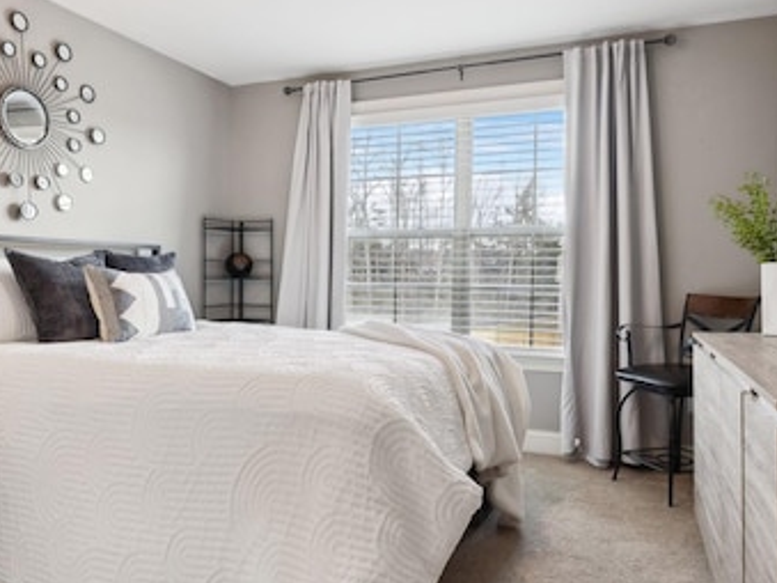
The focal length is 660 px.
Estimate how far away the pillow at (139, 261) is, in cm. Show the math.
Edges: (104, 262), (176, 262)
Real span ≈ 36.0 cm
Apparent span = 176 - 104 = 72 px
Distance = focal length × real span / apparent span = 660 × 36.0 / 72 = 330.0 cm
